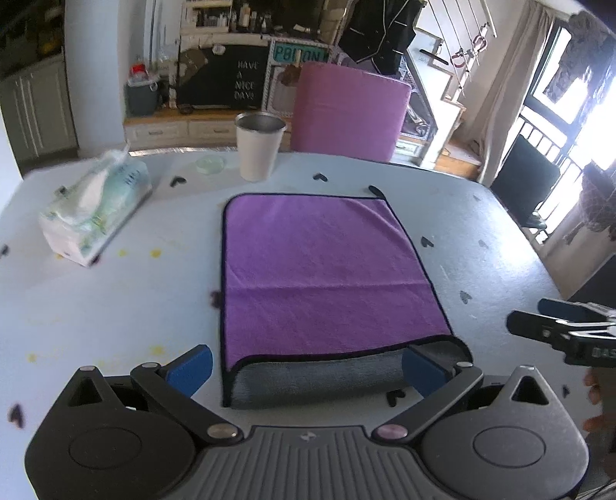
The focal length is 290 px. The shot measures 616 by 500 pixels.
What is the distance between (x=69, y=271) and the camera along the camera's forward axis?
11.57 inches

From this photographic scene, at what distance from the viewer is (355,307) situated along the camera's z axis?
1.150 ft

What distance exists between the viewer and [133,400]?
84mm

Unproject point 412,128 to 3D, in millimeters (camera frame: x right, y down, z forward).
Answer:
(871, -1260, 2029)

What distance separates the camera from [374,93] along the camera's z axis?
4.999 ft

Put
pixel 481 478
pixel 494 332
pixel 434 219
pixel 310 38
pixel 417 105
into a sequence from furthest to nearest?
pixel 417 105, pixel 310 38, pixel 434 219, pixel 494 332, pixel 481 478

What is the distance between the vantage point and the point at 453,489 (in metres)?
0.040

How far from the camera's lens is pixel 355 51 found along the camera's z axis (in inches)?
55.04

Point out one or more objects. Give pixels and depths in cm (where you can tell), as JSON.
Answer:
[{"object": "tissue pack", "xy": [93, 209], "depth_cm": 28.8}, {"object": "table", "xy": [116, 308], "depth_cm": 28.5}, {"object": "small clear lid", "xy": [209, 164]}, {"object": "purple towel", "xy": [326, 269], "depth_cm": 37.8}]

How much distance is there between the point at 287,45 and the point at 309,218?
5.526 feet

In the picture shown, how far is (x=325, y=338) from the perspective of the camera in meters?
0.317

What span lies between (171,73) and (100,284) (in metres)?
2.055

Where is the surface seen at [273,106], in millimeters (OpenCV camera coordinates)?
(-229, -1208, 1725)

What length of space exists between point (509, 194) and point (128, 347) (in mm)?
1999

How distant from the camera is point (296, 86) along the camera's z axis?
159.0 centimetres

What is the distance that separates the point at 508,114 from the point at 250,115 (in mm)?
2895

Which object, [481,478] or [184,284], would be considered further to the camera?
[184,284]

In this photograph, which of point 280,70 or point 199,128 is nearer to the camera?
point 280,70
